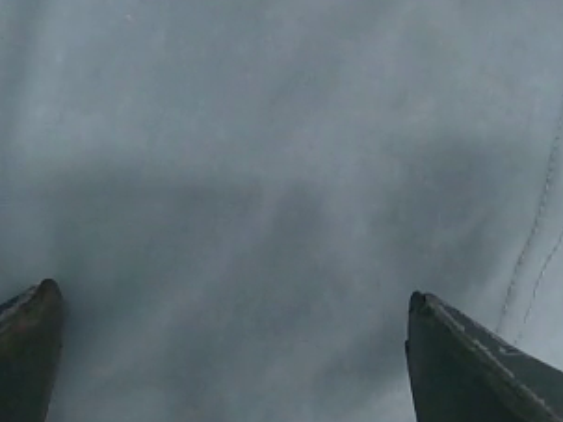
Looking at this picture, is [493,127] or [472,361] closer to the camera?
[472,361]

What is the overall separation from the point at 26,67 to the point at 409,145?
0.264 feet

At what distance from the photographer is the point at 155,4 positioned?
0.14 metres

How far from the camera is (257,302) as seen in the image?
16.1 centimetres

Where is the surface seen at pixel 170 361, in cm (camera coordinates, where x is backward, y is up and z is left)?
(-15.9, -3.3, 2.5)

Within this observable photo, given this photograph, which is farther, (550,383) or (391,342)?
(391,342)

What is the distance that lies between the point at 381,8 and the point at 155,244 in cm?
6.7

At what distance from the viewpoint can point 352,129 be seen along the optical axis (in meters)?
0.15

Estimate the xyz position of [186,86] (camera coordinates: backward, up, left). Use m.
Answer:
(-0.143, 0.025, 0.019)

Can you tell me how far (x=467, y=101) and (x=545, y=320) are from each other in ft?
0.20

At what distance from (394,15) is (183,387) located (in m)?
0.09

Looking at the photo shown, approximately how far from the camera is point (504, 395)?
92 mm

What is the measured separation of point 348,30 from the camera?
0.489 feet

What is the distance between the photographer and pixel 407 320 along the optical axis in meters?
0.17

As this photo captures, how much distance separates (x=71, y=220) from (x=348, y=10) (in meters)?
0.07

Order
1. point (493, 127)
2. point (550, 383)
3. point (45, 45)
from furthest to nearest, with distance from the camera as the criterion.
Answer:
point (493, 127) > point (45, 45) > point (550, 383)

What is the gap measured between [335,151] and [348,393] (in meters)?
0.06

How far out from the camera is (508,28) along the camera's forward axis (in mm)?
159

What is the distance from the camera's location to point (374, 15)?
150 millimetres

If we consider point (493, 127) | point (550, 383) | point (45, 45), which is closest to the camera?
point (550, 383)

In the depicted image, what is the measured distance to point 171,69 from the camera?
142 millimetres

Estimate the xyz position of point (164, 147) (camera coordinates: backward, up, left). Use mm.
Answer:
(-145, 13, 23)

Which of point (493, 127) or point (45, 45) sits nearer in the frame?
point (45, 45)
